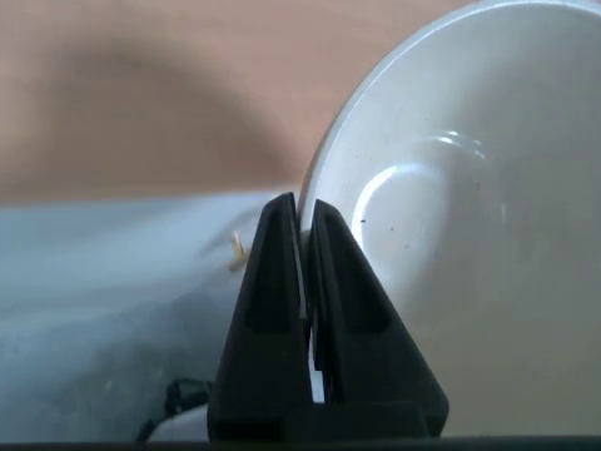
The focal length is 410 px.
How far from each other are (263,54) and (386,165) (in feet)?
0.39

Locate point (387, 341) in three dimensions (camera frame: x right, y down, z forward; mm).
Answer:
(16, 21, 76)

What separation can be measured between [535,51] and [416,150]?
0.05 metres

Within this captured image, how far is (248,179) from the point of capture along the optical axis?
0.644ft

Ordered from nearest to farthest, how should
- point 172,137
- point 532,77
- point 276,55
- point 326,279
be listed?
1. point 326,279
2. point 532,77
3. point 172,137
4. point 276,55

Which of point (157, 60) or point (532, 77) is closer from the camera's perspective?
point (532, 77)

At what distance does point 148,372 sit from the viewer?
84.7cm

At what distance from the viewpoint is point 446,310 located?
0.17 metres

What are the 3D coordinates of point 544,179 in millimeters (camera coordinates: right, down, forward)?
(94, -18, 165)

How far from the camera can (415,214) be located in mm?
167

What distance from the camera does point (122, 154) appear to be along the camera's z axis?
166 millimetres

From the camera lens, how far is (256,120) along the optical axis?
21.2cm

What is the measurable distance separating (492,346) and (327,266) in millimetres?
107

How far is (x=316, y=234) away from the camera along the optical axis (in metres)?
0.10

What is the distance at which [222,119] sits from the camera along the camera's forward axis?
0.20m

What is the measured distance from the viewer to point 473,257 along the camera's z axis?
0.17 meters

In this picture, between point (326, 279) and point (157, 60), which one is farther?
point (157, 60)

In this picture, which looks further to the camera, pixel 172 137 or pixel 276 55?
pixel 276 55

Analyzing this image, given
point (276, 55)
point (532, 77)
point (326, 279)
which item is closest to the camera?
point (326, 279)

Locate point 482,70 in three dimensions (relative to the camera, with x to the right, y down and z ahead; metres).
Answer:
(0.060, -0.051, 0.140)

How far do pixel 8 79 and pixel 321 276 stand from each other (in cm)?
15.0
